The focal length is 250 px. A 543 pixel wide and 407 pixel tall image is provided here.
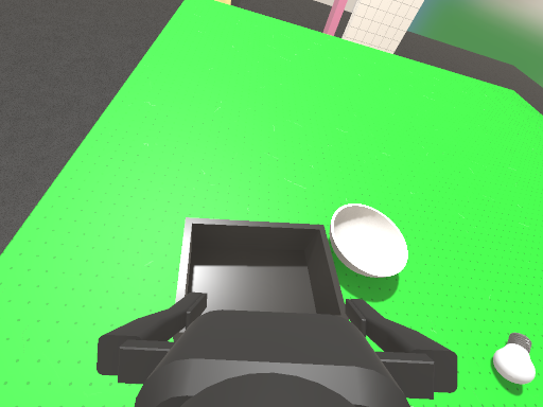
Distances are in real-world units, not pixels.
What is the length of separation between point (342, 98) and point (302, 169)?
257 mm

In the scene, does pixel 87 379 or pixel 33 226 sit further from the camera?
pixel 33 226

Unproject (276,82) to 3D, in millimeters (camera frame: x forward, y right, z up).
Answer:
(496, 9, 236)

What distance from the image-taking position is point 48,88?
49.63 inches

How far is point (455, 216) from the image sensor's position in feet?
1.244

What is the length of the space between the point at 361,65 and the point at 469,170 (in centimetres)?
38.2

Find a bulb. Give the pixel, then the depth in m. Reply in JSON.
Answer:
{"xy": [515, 359], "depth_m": 0.232}

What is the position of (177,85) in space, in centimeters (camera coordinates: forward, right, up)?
(40.7, -15.0, 18.9)

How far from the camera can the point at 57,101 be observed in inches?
48.21

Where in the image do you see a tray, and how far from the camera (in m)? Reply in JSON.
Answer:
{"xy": [259, 267], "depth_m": 0.249}

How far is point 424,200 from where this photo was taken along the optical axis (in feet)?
1.260

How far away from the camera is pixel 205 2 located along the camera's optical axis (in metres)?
0.663

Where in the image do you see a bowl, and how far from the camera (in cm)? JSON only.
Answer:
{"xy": [367, 241], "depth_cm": 30.2}

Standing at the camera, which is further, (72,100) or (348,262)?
(72,100)

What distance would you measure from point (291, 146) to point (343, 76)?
32.6 cm

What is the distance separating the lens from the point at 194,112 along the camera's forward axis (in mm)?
375

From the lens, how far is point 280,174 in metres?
0.341

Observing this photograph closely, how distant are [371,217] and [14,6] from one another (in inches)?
100.35

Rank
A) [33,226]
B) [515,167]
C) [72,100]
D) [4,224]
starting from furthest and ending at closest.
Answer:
[72,100]
[4,224]
[515,167]
[33,226]

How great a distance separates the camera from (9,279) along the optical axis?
19.5cm
